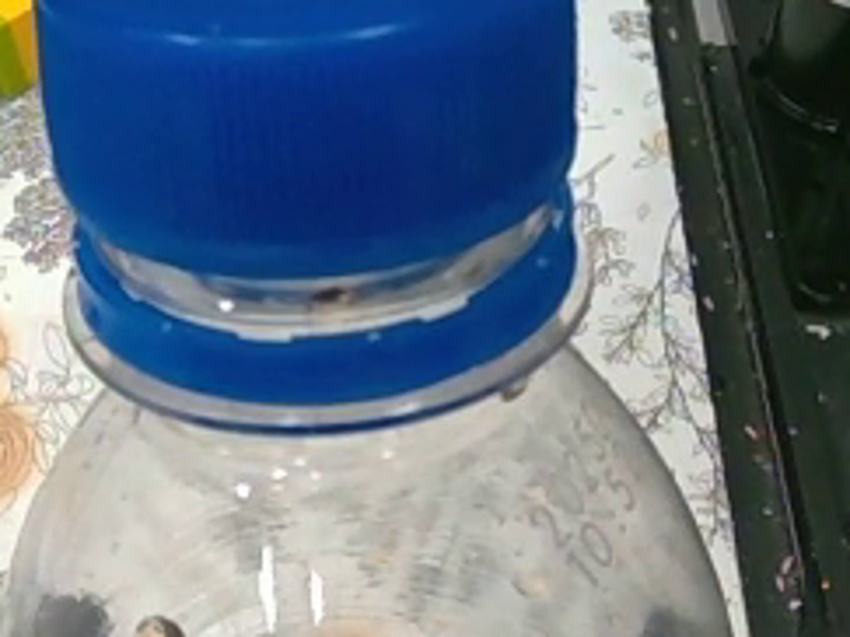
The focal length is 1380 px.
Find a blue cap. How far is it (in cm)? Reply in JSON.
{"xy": [313, 71], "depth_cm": 6.5}
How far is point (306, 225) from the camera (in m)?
0.068
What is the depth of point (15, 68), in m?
0.511
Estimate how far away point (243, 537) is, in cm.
8.3
